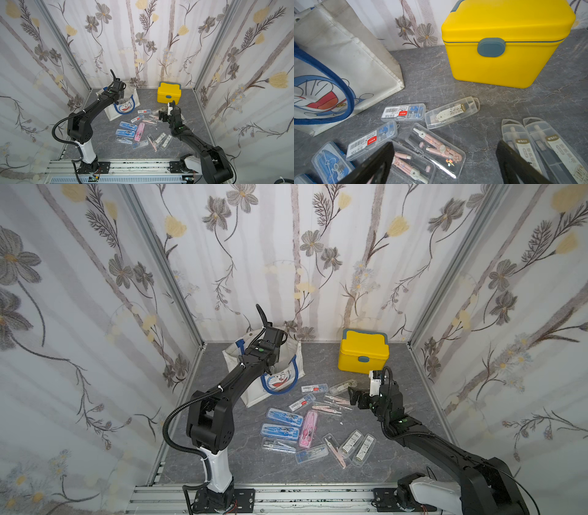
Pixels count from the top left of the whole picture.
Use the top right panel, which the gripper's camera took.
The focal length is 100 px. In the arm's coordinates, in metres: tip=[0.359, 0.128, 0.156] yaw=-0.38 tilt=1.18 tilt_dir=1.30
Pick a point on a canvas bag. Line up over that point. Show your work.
Canvas bag: pixel (349, 52)
Going straight down, the gripper lands at: (461, 167)
Offset right in the image ≈ -0.210 m
Offset up in the image ≈ 0.184 m
Image right, in the arm's axes = (cos(yaw), sin(yaw)) = (cos(-0.38), sin(-0.38)) = (0.929, -0.371)
Image up, in the arm's axes = (-sin(yaw), cos(yaw)) = (0.371, 0.929)
Move = offset right · image right + offset up · image up = -0.210 · (0.929, -0.371) + 0.184 · (0.371, 0.929) = (-0.127, 0.249) m
New position = tip + move = (0.359, 0.128) + (-0.127, 0.249) = (0.232, 0.377) m
Length of the move = √((-0.127)² + 0.249²) = 0.280 m
Lined up already (within 0.02 m)? 0.280 ≥ 0.02, so no
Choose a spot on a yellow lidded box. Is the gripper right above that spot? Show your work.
Yellow lidded box: pixel (500, 47)
Going straight down, the gripper lands at: (461, 167)
Offset right in the image ≈ 0.099 m
Offset up in the image ≈ 0.147 m
Image right, in the arm's axes = (cos(yaw), sin(yaw)) = (cos(-0.38), sin(-0.38)) = (0.929, -0.371)
Image up, in the arm's axes = (-sin(yaw), cos(yaw)) = (0.371, 0.929)
Move = offset right · image right + offset up · image up = 0.099 · (0.929, -0.371) + 0.147 · (0.371, 0.929) = (0.147, 0.100) m
New position = tip + move = (0.359, 0.128) + (0.147, 0.100) = (0.506, 0.228) m
Length of the move = √(0.147² + 0.100²) = 0.178 m
Lined up (within 0.02 m)? 0.178 ≥ 0.02, so no
